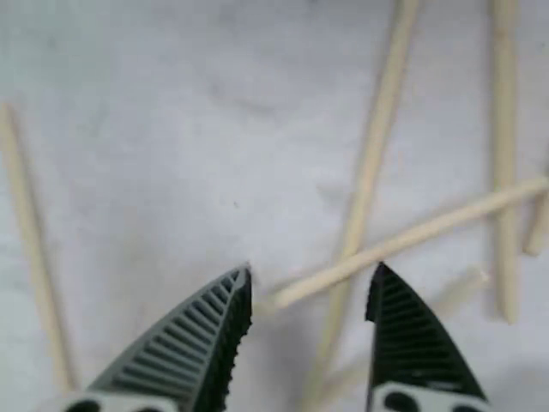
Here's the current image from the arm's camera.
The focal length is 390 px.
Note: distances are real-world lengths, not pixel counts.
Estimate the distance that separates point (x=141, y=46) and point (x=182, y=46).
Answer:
0.5 inches.
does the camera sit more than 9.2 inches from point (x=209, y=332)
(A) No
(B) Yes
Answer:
A
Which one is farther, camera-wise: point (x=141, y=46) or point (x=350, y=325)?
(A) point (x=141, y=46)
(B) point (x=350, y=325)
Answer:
B
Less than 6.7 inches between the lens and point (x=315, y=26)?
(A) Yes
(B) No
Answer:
A
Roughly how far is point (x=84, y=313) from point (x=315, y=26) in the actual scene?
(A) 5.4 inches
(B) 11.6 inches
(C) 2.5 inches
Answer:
A
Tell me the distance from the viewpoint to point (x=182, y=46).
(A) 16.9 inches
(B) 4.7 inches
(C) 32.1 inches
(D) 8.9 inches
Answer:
B
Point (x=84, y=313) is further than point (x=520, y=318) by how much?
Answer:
0.9 inches.
